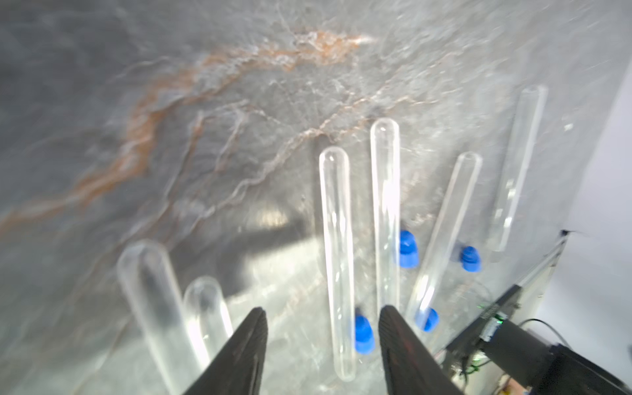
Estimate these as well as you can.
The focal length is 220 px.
finger-to-blue stopper seen at [409, 254] gap - 8 cm
Euclidean distance to the tube seen at [334, 159] from fingertips - 7 cm
